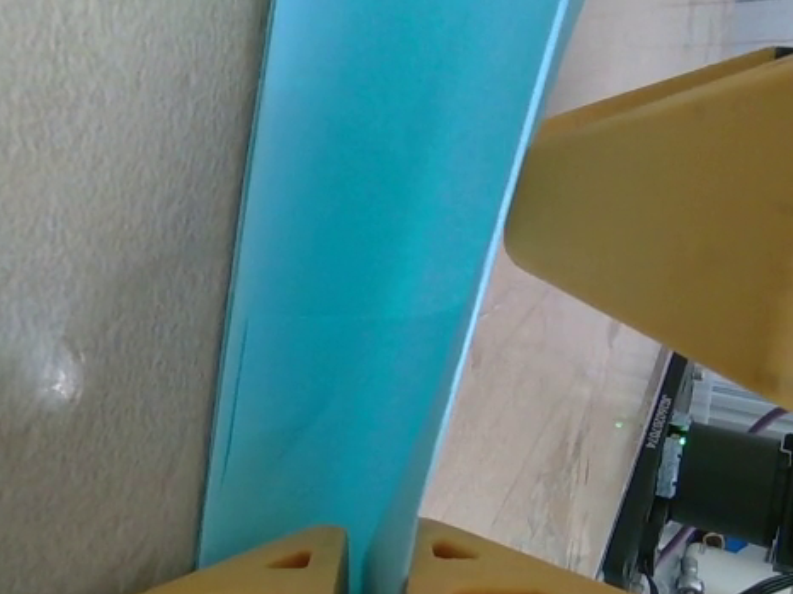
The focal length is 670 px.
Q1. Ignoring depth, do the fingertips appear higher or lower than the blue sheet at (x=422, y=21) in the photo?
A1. Lower.

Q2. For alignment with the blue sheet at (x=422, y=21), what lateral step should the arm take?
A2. 0.7 cm right.

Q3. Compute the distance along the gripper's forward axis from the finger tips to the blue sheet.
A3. 2.5 cm.

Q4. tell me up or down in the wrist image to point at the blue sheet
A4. Up.

